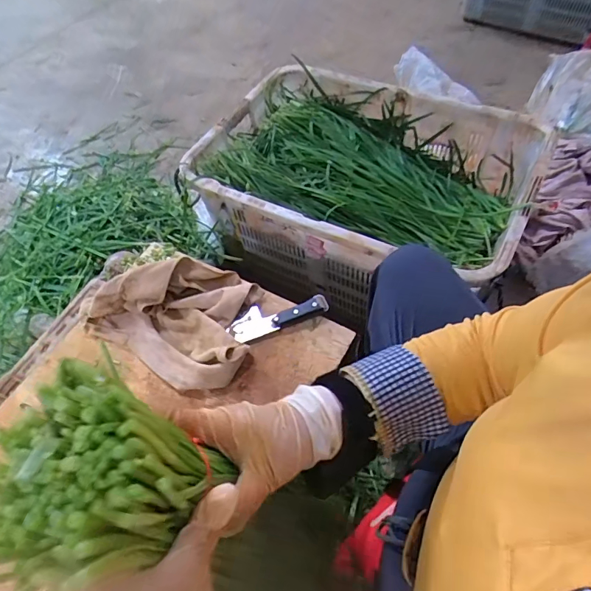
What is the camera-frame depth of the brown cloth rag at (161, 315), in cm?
64.9
